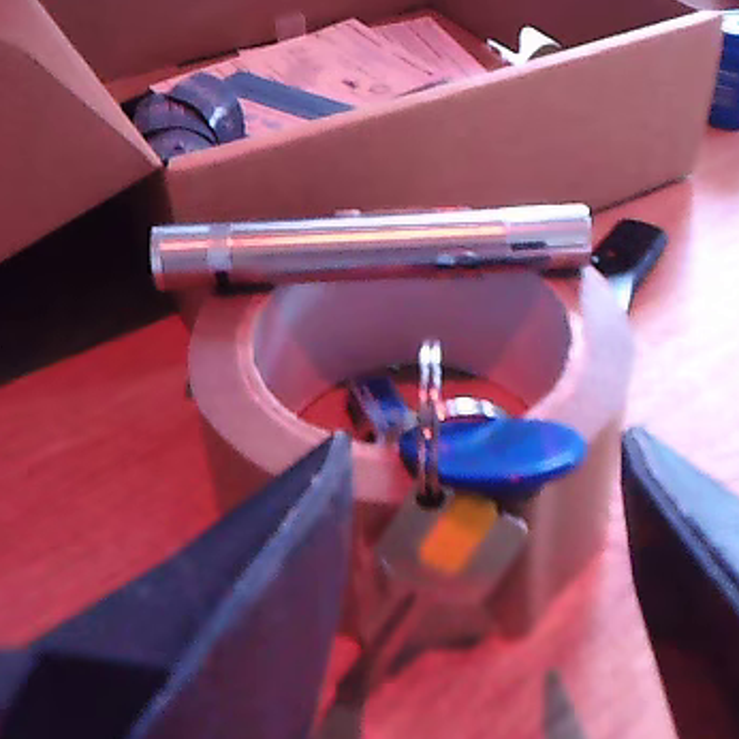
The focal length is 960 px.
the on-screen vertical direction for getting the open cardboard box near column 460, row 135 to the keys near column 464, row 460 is down
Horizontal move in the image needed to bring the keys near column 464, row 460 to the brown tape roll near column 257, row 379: left.
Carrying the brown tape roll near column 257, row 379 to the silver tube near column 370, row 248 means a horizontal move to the right in the frame.
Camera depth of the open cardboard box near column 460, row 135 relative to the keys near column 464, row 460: farther.
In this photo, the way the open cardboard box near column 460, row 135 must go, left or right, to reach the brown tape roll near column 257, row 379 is left.
